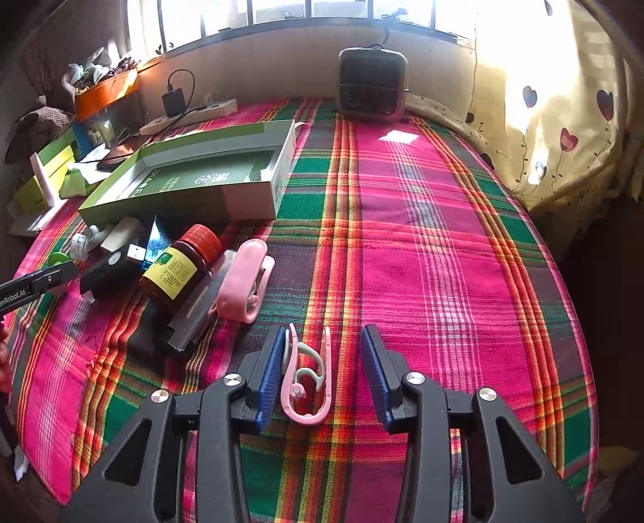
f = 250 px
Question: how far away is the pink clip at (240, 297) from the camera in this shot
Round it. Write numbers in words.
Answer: twelve centimetres

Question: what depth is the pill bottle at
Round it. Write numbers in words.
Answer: thirteen centimetres

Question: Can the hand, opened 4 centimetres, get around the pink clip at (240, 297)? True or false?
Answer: true

